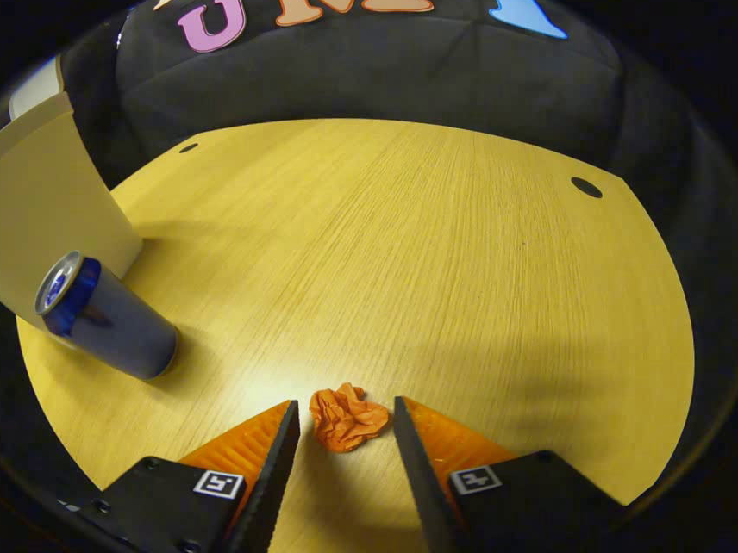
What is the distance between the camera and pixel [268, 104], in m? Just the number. 0.578
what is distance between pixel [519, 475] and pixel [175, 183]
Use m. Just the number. 0.551
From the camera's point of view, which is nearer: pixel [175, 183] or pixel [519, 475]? pixel [519, 475]
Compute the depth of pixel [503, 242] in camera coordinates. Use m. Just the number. 0.219
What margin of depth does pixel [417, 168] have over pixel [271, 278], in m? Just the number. 0.102
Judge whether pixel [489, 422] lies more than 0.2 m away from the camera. No.
